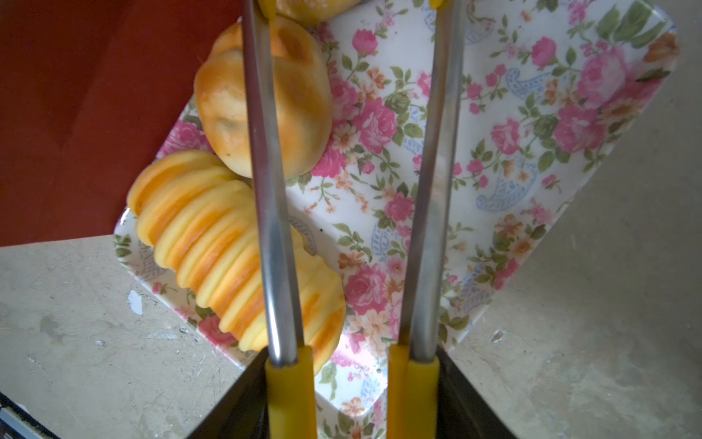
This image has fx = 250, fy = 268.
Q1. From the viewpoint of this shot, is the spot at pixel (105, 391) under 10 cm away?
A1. No

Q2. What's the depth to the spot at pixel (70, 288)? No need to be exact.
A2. Around 18 cm

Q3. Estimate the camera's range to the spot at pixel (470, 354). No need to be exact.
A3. Around 16 cm

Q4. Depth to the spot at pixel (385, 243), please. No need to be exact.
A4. Around 16 cm

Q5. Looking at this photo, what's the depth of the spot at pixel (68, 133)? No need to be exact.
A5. Around 11 cm

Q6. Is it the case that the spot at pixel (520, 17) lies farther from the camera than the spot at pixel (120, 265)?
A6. No

